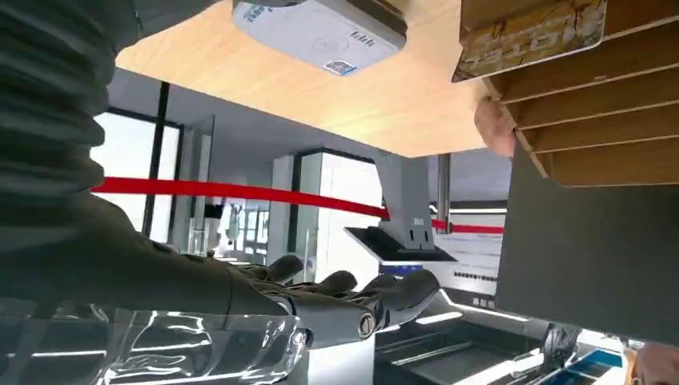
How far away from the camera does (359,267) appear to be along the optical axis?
151.53 inches

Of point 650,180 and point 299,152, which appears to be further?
point 299,152

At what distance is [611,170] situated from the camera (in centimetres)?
21.8

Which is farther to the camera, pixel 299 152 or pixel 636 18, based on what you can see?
pixel 299 152

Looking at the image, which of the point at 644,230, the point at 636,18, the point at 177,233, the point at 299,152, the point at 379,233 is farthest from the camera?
the point at 299,152

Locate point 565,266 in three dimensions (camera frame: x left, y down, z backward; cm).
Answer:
(-19.7, 6.3, -30.0)

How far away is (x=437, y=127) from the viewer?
58.3 centimetres

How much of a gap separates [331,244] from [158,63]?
333.8 centimetres

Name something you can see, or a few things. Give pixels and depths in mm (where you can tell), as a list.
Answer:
- gold patterned card [532,36]: 136 mm
- box [593,120]
- white card sensor [320,27]: 264 mm

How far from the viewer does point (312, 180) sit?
158.11 inches

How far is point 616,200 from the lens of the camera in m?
0.28

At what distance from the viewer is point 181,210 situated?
324.5 centimetres

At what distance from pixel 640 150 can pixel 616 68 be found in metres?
0.08

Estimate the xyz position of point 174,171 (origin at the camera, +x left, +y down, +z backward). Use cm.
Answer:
(150.3, -21.5, -311.2)

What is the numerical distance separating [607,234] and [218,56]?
408 millimetres

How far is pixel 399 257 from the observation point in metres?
1.44

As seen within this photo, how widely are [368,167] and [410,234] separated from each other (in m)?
2.78

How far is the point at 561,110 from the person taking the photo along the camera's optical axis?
19.8cm
